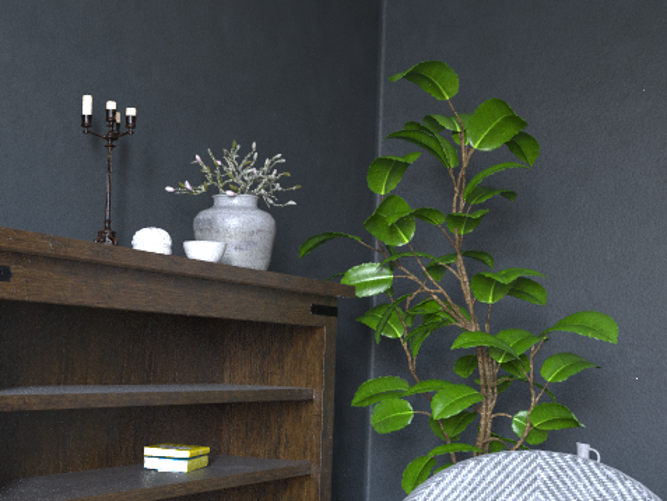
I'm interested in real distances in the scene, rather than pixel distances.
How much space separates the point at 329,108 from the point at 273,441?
154cm

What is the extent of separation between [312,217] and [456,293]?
780 mm

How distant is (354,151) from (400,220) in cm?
119

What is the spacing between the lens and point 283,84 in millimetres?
4540

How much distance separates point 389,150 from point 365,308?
68cm

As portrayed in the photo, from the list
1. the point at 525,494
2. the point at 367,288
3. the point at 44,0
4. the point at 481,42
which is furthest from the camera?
the point at 481,42

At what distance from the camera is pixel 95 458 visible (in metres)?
3.33

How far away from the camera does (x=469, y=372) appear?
14.0 feet

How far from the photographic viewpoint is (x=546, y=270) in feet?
16.6

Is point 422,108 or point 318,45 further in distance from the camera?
point 422,108

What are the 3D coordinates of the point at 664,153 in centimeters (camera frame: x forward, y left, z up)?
(492, -125, 36)

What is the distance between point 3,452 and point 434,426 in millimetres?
1822

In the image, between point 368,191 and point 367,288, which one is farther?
point 368,191

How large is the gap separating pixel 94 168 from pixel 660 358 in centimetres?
246

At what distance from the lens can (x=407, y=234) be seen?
404 cm

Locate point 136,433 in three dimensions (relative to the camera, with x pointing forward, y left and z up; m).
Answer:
(3.52, 0.57, -0.52)

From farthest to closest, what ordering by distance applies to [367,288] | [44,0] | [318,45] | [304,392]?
[318,45], [367,288], [304,392], [44,0]

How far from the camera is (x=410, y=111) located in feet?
17.5

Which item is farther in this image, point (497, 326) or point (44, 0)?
point (497, 326)

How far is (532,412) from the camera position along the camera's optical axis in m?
3.84

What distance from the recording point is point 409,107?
17.5 feet

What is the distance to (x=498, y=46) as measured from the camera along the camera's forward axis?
5215mm

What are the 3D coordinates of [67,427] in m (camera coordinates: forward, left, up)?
(3.21, 0.70, -0.47)
